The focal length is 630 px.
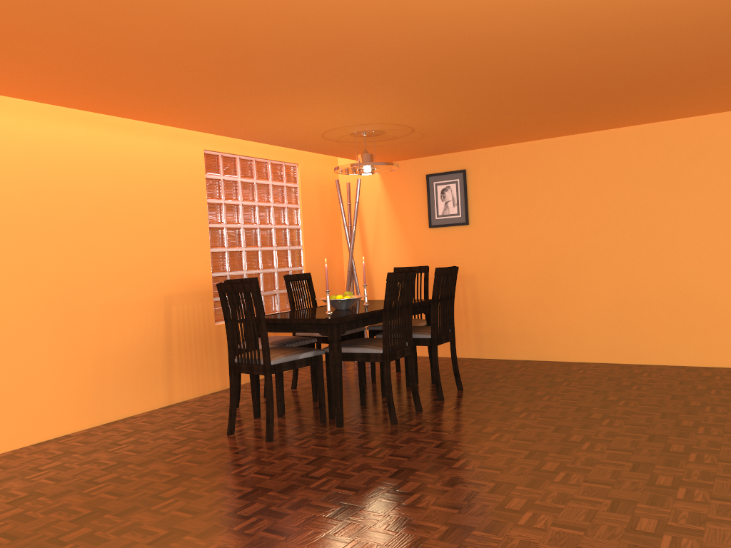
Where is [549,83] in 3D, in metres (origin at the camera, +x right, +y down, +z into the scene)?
(0.93, -0.97, 3.21)

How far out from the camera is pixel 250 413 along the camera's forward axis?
3769mm

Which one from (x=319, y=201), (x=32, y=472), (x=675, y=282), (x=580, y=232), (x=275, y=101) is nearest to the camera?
(x=32, y=472)

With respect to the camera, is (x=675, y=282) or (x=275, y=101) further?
(x=675, y=282)

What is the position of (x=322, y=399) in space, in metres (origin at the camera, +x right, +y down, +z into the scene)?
(-0.23, 0.68, 3.43)

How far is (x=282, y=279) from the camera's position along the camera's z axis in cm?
516

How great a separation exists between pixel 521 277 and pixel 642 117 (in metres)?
1.46

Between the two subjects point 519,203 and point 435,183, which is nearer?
point 519,203

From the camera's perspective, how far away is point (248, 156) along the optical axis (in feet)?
16.0

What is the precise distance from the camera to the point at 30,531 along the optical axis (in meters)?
2.21

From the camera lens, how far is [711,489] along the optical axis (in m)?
2.22

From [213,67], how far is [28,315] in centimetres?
174

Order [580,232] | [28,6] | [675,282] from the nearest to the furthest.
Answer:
1. [28,6]
2. [675,282]
3. [580,232]

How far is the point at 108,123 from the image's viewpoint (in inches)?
150

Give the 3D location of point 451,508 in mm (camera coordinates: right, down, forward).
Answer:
(298, 812, 2193)

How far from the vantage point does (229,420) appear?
10.9ft

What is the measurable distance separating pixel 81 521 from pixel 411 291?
1.96m

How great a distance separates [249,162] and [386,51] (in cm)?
253

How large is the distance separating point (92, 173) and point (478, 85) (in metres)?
2.26

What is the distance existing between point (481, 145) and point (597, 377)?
197 cm

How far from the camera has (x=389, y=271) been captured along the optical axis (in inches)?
222

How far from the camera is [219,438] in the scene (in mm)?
3260

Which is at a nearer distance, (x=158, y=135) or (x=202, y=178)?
(x=158, y=135)
